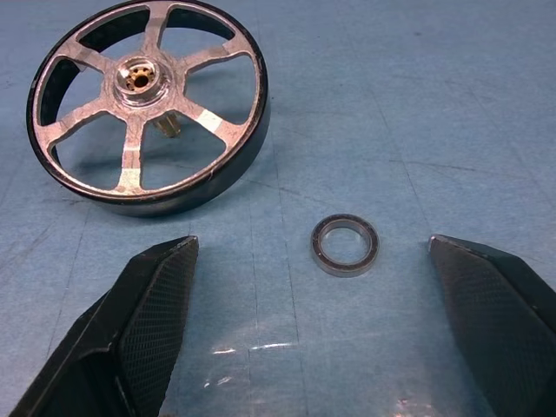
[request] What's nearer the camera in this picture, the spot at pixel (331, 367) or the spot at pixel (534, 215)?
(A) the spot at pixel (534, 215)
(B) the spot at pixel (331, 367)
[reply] (B)
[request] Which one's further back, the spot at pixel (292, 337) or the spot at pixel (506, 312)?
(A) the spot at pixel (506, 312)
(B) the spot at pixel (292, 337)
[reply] (B)
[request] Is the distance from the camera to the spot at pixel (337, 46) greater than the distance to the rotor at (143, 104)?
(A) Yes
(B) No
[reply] (A)
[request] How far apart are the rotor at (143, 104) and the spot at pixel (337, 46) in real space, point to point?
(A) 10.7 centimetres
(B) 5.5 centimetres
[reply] (A)
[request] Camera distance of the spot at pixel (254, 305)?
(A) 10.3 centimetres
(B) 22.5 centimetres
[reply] (A)
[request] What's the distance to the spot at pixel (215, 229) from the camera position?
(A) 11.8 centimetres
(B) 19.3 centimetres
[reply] (A)
